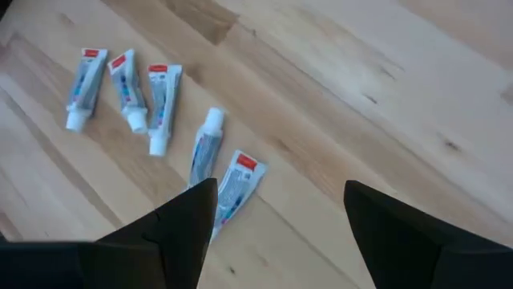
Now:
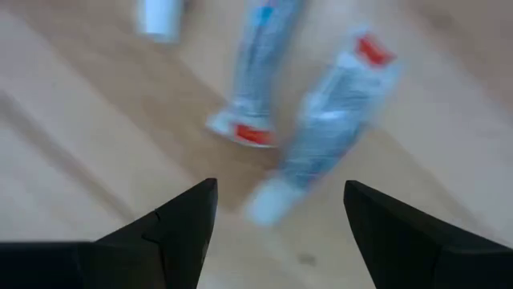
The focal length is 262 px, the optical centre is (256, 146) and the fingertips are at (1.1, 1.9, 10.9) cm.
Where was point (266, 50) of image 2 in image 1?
[199, 163]
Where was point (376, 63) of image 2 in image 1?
[247, 167]
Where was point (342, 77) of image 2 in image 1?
[230, 175]
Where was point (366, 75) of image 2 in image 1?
[240, 174]
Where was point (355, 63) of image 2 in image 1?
[236, 167]
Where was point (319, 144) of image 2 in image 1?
[225, 204]
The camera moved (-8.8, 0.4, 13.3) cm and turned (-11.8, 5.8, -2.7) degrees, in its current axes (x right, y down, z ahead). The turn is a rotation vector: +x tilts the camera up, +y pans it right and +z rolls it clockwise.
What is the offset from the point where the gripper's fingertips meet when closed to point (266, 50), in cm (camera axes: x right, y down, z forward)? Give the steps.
Same point in image 1: (199, 163)
Lens distortion: small
With the camera's turn undone = (199, 163) rotated by (11.8, -5.8, 2.7) degrees = (170, 105)
Disparity in x = 170 - 266 = -96 px
Pixels from centre = 170 - 256 = -86 px
Depth = (focal length * move right - pixels from centre * move ahead) / disparity = (262 * (-8.8) - (-86) * 13.3) / (-96) = (-2305.6 - (-1143.8)) / (-96) = -1161.8 / (-96) = 12.1 cm
Right of the camera = (x - centre x) * depth / focal length = (266 - 256) * 12.1 / 262 = 0.5 cm
Down from the camera = (y - centre y) * depth / focal length = (50 - 146) * 12.1 / 262 = -4.4 cm
Offset = (right, down, depth) - fingertips = (0.5, -4.4, 12.1) - (1.1, 1.9, 10.9) = (-0.6, -6.3, 1.2) cm
Would the fingertips close on that exact spot? no
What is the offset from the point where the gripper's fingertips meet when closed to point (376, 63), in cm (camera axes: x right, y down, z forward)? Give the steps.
Same point in image 1: (247, 167)
Lens distortion: small
With the camera's turn undone = (247, 167) rotated by (11.8, -5.8, 2.7) degrees = (220, 112)
Disparity in x = 220 - 376 = -156 px
Pixels from centre = 220 - 256 = -36 px
Depth = (focal length * move right - pixels from centre * move ahead) / disparity = (262 * (-8.8) - (-36) * 13.3) / (-156) = (-2305.6 - (-478.8)) / (-156) = -1826.8 / (-156) = 11.7 cm
Right of the camera = (x - centre x) * depth / focal length = (376 - 256) * 11.7 / 262 = 5.4 cm
Down from the camera = (y - centre y) * depth / focal length = (63 - 146) * 11.7 / 262 = -3.7 cm
Offset = (right, down, depth) - fingertips = (5.4, -3.7, 11.7) - (1.1, 1.9, 10.9) = (4.3, -5.6, 0.8) cm
Would the fingertips close on that exact spot? no
